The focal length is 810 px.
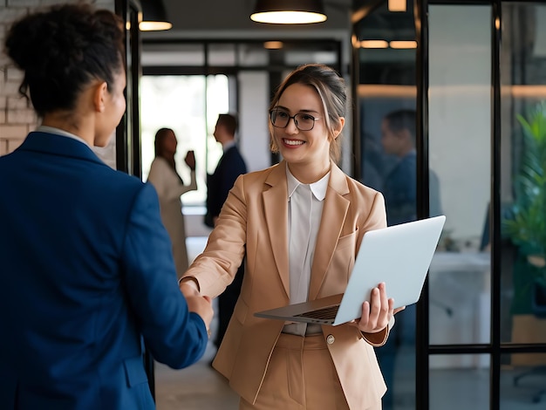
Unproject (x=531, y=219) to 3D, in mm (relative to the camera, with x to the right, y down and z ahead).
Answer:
(1290, 72, 4047)

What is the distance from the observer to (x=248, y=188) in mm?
2447

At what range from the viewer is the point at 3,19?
12.2 ft

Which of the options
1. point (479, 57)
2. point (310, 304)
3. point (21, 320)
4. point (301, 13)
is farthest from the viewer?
point (301, 13)

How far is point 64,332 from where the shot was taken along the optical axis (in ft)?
4.97

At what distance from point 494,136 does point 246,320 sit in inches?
83.1

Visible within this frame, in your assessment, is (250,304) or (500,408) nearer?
(250,304)

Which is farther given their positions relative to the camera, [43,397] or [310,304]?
[310,304]

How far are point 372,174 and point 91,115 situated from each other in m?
3.37

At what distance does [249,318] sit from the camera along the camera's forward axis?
2357 millimetres

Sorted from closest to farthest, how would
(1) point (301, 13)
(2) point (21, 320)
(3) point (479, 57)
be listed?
(2) point (21, 320) → (3) point (479, 57) → (1) point (301, 13)

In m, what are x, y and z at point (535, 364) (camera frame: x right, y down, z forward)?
(1.33, 0.81, 4.11)

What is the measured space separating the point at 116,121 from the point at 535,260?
2.99 metres

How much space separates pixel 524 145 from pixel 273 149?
1945mm

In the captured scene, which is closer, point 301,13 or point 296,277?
point 296,277

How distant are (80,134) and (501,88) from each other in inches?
114

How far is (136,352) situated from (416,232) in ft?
2.69

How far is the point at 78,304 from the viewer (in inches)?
59.2

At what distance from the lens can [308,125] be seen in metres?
2.34

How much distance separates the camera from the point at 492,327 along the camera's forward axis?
13.3 ft

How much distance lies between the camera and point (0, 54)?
3746 mm

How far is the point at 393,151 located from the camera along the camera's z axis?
4.43m

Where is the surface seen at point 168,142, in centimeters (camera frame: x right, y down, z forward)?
(-73, -44, 568)
